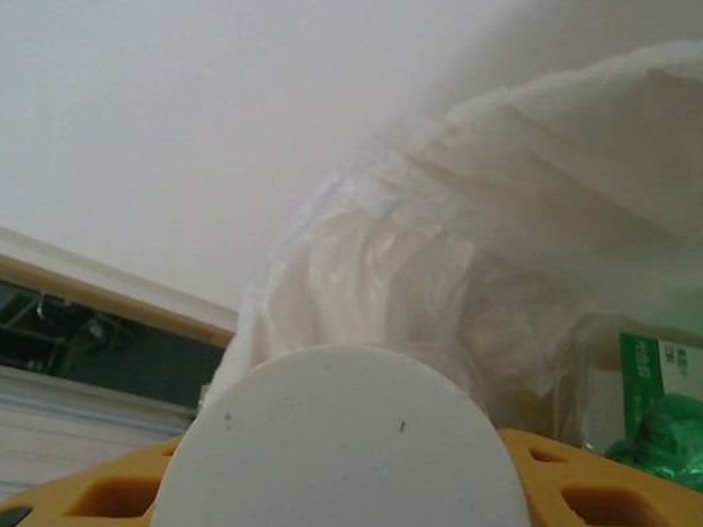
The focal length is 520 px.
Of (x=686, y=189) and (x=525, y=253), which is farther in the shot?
(x=525, y=253)

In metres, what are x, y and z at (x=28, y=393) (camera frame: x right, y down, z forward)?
(-0.470, 0.190, 0.760)

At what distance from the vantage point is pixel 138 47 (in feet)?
1.035

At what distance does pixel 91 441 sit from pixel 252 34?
0.735 meters

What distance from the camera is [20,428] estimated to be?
74.8 cm

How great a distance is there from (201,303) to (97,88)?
0.373m

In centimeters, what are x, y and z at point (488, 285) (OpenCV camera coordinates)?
(5.5, 0.9, 20.5)

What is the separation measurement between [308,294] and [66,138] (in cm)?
30.2

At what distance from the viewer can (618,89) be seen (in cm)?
11.8

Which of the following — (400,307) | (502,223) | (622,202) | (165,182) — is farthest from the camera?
(165,182)

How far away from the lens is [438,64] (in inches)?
12.18

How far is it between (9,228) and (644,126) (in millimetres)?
590

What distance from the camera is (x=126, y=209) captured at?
482 millimetres

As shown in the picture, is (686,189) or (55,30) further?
(55,30)

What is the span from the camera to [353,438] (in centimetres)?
6.1

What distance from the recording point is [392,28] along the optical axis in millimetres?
290

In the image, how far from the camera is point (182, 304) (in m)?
0.678

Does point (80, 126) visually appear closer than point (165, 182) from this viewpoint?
Yes

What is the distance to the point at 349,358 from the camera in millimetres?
65

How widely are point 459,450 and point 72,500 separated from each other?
0.163 feet

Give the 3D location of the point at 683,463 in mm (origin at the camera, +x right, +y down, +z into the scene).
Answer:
(96, 58, 144)

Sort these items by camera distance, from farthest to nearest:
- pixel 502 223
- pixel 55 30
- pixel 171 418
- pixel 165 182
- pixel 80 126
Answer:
pixel 171 418 > pixel 165 182 > pixel 80 126 > pixel 55 30 > pixel 502 223

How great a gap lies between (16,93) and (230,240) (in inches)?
8.48
